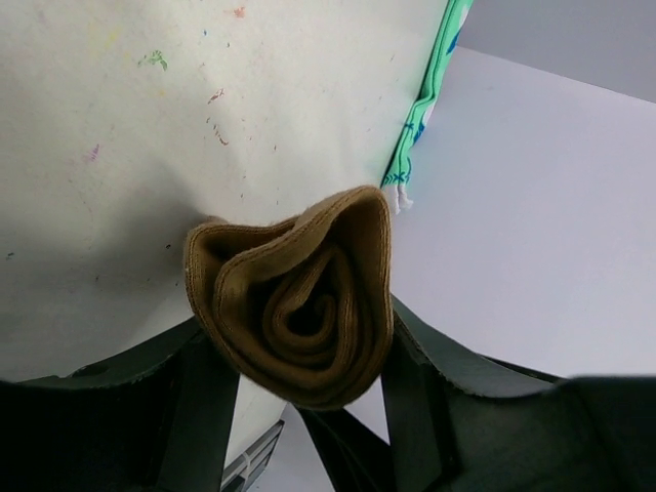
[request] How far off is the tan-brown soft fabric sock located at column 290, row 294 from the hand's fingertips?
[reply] The separation between the fingertips and the tan-brown soft fabric sock located at column 290, row 294 measures 4.2 centimeters.
